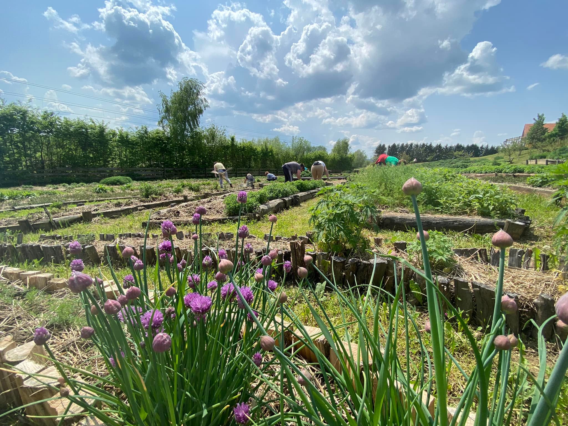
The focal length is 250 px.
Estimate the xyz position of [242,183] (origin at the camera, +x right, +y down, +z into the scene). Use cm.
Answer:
(-250, -179, 1498)

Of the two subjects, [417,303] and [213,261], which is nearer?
[213,261]

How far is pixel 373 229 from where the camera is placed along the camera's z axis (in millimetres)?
4531

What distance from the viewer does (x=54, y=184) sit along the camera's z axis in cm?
1479

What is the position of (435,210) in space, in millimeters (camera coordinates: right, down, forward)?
(3355, -58, 5500)

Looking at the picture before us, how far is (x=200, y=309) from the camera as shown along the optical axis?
0.90 m

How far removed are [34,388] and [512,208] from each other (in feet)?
21.3

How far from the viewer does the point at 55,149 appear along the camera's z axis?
61.7 feet

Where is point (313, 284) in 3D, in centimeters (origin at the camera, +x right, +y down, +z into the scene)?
(34, 82, 288)

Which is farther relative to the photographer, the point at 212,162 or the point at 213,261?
the point at 212,162

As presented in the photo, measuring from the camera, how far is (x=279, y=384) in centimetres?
134

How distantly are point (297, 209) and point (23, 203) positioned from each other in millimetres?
8267

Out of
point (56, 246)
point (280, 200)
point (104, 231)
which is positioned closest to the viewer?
point (56, 246)

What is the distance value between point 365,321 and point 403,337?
1.45 m

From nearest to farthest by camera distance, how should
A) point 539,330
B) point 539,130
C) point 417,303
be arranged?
point 539,330 → point 417,303 → point 539,130

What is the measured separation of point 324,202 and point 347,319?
165 centimetres

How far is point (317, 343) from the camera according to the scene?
1.49 meters

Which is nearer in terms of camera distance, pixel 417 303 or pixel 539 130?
pixel 417 303

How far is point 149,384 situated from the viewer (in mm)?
815

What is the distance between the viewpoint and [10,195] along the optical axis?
869 centimetres

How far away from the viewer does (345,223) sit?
2.98 metres

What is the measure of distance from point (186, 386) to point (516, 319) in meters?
2.45

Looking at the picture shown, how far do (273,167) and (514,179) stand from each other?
26.3m
